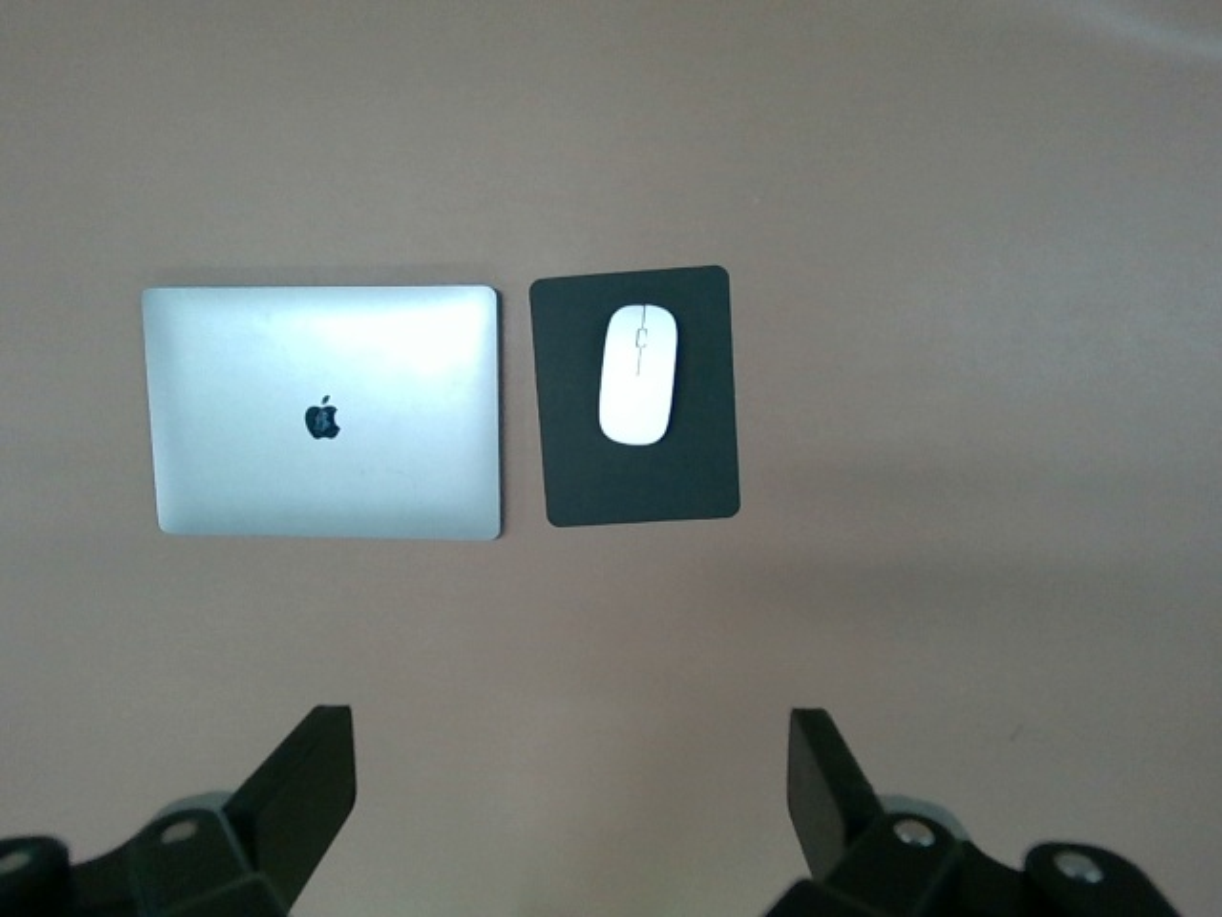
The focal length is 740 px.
Give me a length estimate for the white mouse. Answer in centimetres. Roughly is fine. Write numbers in words.
Answer:
eleven centimetres
What would you say the width of the white mouse is? Answer in centimetres. Roughly is fine. Write numbers in words.
Answer:
six centimetres
So how far is the closed silver laptop near (325, 411) from the white mouse near (638, 375)? Answer in centimetres. Roughly is fine. Write numbers in words.
Answer:
twenty-seven centimetres
